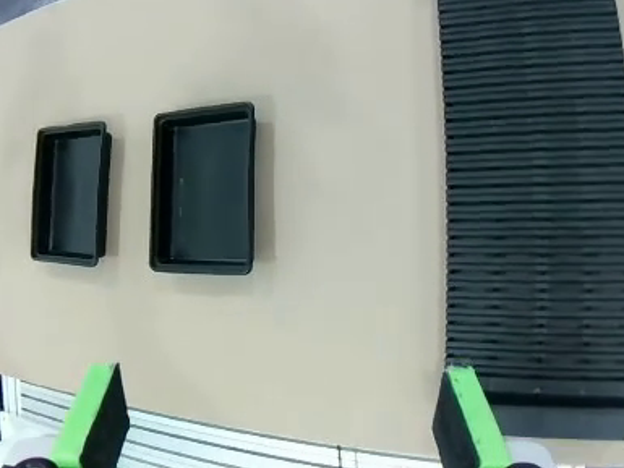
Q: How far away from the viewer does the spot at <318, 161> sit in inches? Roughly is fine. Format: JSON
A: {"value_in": 24}
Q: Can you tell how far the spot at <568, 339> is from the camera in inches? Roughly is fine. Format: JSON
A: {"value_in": 19}
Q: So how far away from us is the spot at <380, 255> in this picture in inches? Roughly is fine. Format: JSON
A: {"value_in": 23}
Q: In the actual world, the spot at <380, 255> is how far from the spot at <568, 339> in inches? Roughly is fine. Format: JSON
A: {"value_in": 8}
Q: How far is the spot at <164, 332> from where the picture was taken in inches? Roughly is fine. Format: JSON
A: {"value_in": 27}
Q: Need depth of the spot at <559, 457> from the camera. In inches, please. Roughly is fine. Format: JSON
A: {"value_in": 20}
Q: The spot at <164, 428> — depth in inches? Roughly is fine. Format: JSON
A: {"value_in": 34}
